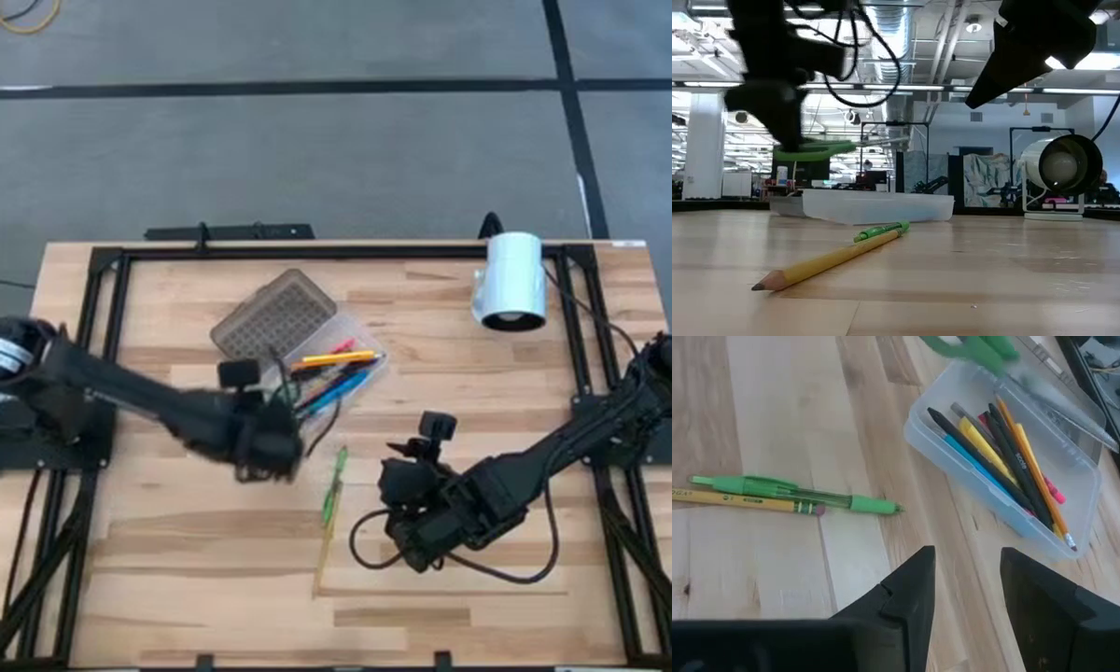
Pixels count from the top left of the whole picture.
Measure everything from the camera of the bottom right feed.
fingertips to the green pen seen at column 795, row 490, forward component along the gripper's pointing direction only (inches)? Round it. About 4in.
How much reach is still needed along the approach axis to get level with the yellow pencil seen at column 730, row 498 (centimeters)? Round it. About 9cm.
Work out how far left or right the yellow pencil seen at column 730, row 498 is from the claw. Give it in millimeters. Left 145mm.
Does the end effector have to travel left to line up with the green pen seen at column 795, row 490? Yes.
